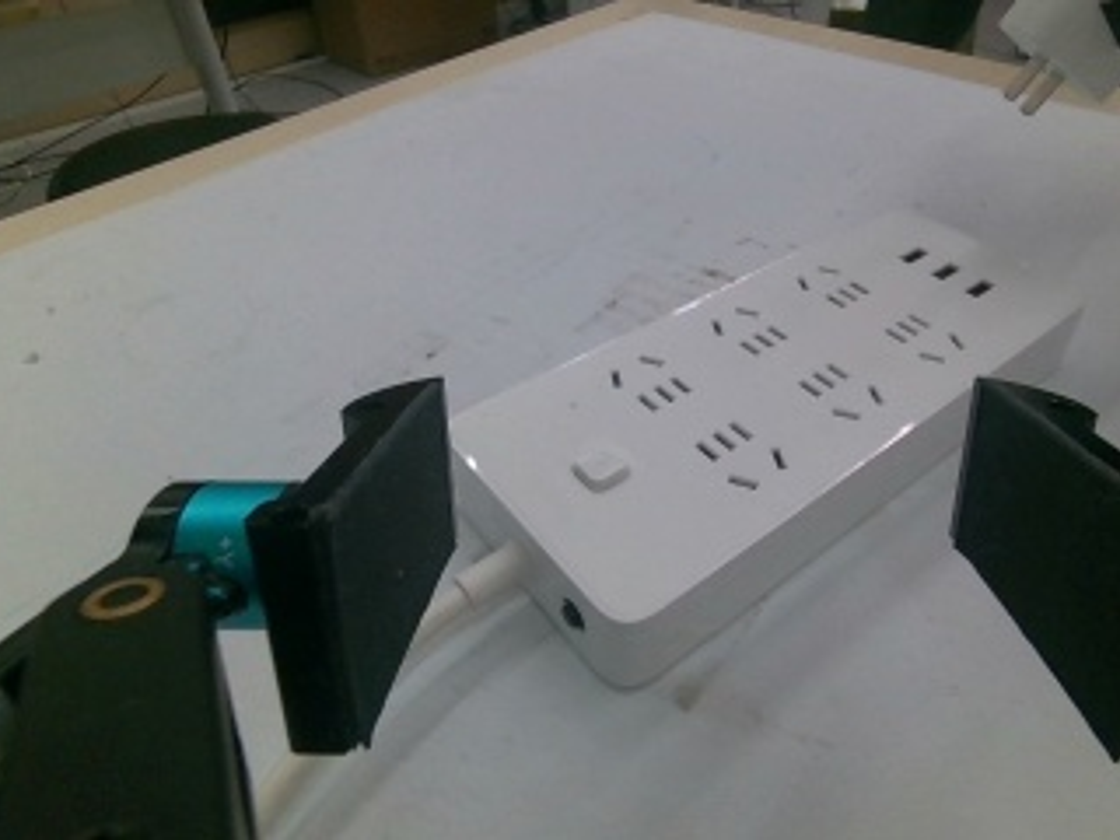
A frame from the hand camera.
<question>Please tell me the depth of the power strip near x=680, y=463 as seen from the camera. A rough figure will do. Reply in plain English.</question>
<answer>Roughly 20 cm.</answer>
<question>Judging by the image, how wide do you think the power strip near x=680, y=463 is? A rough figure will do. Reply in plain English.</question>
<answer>Close to 9 cm.</answer>
